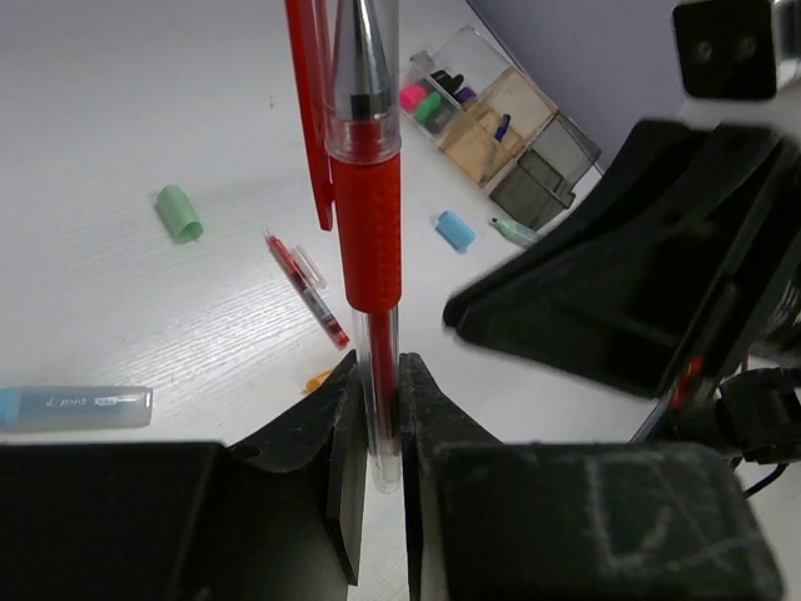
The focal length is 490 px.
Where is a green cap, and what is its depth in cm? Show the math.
Pixel: (177, 212)
Endpoints: (164, 189), (192, 239)
Apparent size = sqrt((192 - 164)**2 + (239 - 189)**2) = 57 px
Actual size ~ 4.4 cm
Depth = focal length * actual size / apparent size = 490 * 4.4 / 57 = 37.8 cm
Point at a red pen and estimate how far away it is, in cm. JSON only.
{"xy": [346, 44], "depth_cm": 6.0}
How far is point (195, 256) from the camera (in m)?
0.390
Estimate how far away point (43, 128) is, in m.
0.378
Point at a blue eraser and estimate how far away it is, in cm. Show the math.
Pixel: (454, 231)
Endpoints: (440, 215), (469, 244)
Apparent size = sqrt((469 - 440)**2 + (244 - 215)**2) = 41 px
Actual size ~ 4.4 cm
Depth = focal length * actual size / apparent size = 490 * 4.4 / 41 = 52.6 cm
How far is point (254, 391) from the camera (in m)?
0.366
